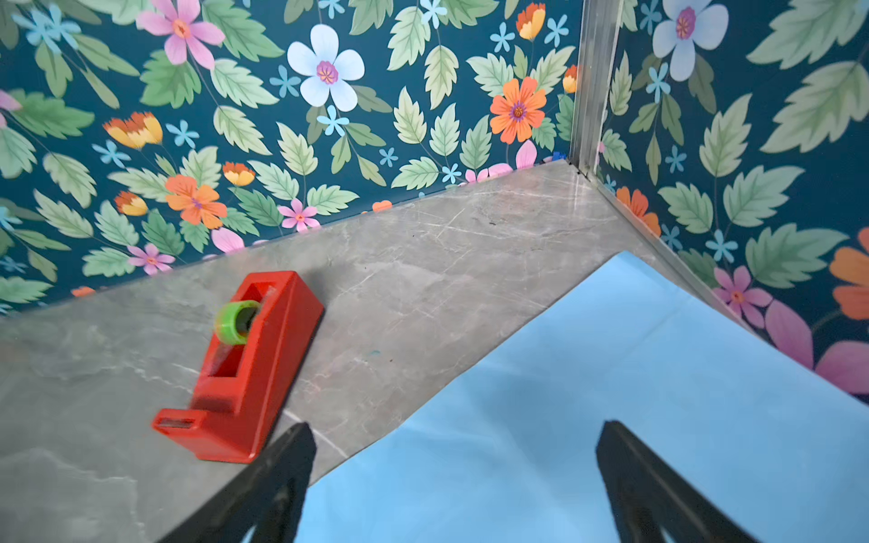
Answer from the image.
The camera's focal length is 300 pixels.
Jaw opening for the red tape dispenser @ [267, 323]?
About 7.9 cm.
